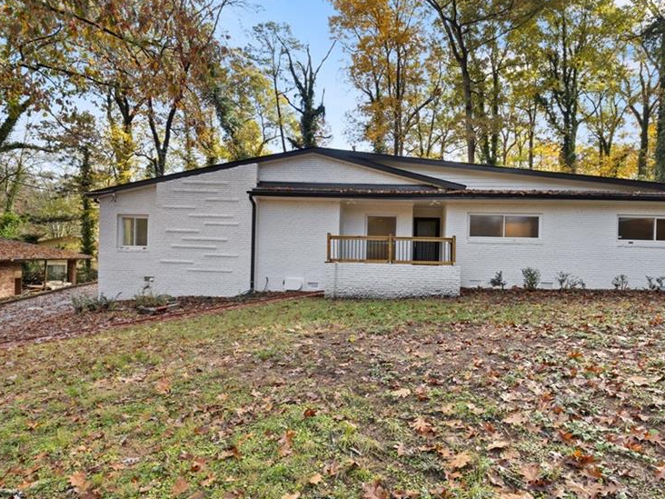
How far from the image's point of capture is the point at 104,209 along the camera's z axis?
507 inches

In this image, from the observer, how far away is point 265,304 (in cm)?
984

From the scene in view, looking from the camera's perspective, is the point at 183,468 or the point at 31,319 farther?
the point at 31,319

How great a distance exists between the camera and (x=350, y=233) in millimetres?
12580

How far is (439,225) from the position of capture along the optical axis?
12.9 m

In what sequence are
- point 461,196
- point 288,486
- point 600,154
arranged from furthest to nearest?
point 600,154 → point 461,196 → point 288,486

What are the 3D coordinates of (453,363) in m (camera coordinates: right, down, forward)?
(1.62, 1.51, 4.67)

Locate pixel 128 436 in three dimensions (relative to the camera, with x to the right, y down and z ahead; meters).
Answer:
(-1.88, 1.77, 3.63)

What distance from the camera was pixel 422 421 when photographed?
3.33m

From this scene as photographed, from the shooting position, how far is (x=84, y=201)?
25.9 meters

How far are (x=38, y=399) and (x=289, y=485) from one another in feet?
12.7

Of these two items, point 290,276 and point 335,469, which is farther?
point 290,276

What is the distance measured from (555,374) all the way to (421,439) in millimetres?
2038

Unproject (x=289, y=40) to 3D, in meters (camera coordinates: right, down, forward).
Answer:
(-2.82, -14.58, 26.38)

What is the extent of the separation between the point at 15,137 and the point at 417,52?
2580 centimetres

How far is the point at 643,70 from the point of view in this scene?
811 inches

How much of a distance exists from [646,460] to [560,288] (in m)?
9.22

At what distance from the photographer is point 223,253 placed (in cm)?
1217

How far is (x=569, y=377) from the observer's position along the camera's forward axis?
153 inches

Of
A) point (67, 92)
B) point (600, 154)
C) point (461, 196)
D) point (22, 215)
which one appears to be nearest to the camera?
point (67, 92)

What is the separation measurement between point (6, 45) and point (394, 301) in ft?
30.0

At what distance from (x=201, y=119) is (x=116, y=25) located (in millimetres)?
2142
